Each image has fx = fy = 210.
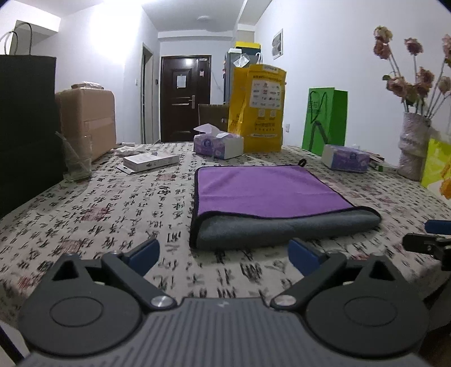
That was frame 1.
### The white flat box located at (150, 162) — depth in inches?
20.1 inches.

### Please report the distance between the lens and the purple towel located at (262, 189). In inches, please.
I'd estimate 16.0 inches.

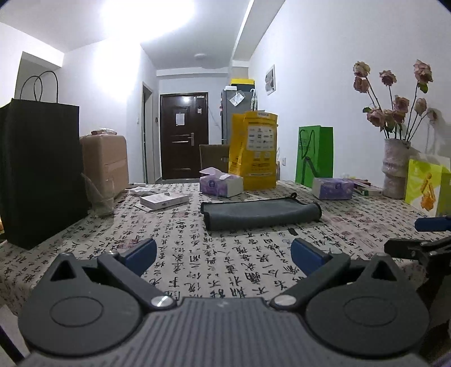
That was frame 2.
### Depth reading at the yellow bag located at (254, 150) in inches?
About 30.9 inches.

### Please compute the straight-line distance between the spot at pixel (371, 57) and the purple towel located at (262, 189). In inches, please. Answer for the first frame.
Approximately 42.0 inches.

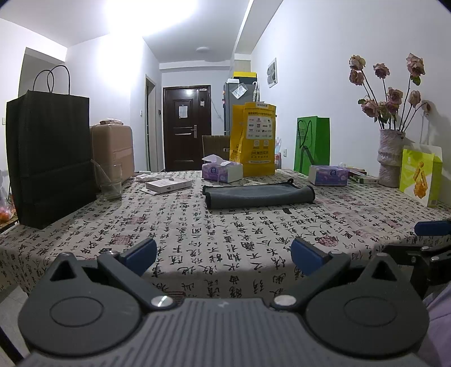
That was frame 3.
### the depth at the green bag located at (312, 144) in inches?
Its depth is about 34.0 inches.

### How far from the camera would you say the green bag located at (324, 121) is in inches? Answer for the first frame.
The green bag located at (324, 121) sits about 27.8 inches away.

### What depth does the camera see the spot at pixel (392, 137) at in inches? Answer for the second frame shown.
I'd estimate 26.3 inches.

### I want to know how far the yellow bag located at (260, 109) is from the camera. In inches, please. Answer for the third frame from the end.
Its depth is about 25.5 inches.

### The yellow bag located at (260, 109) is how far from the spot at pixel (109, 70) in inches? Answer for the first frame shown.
Estimated: 107.9 inches.

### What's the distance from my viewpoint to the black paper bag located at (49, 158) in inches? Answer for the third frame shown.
Somewhere near 14.7 inches.

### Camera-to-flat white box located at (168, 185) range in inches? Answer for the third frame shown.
That's 26.0 inches.

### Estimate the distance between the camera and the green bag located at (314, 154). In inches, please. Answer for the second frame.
It's 32.9 inches away.

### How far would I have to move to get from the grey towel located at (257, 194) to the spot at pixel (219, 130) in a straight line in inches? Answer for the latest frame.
Straight line: 179.7 inches.

